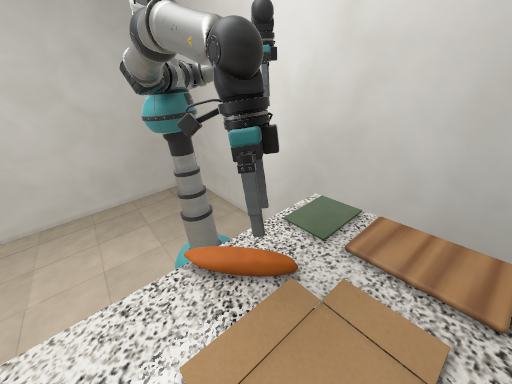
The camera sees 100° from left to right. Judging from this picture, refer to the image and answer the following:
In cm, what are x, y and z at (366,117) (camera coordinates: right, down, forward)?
(52.5, -35.4, 102.5)

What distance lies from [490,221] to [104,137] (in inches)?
121.72

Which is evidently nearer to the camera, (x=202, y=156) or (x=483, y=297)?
(x=483, y=297)

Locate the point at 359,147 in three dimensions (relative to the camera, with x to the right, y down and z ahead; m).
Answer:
(0.528, -0.227, 1.101)

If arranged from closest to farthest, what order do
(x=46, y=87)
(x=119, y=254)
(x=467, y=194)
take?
1. (x=467, y=194)
2. (x=119, y=254)
3. (x=46, y=87)

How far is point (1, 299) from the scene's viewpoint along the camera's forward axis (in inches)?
59.88

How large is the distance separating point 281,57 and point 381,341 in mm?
1412

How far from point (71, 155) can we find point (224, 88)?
2.77m

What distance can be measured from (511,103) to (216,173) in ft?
7.37

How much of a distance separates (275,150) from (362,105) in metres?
0.94

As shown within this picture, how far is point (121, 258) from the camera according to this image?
1.80 m

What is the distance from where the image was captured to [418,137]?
894mm

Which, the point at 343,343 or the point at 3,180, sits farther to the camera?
the point at 3,180

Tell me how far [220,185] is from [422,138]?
79.16 inches

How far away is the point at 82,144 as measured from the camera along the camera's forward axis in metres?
2.29

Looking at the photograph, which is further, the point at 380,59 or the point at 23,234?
the point at 23,234

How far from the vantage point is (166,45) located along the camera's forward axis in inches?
13.47

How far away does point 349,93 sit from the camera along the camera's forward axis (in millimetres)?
1048

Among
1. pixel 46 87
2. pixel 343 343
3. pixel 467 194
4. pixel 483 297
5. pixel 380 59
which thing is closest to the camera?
pixel 343 343

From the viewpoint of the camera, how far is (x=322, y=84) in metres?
1.14

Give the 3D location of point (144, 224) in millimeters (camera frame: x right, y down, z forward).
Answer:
(-1158, 338, 2243)

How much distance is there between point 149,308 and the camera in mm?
347

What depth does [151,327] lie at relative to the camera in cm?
31.8
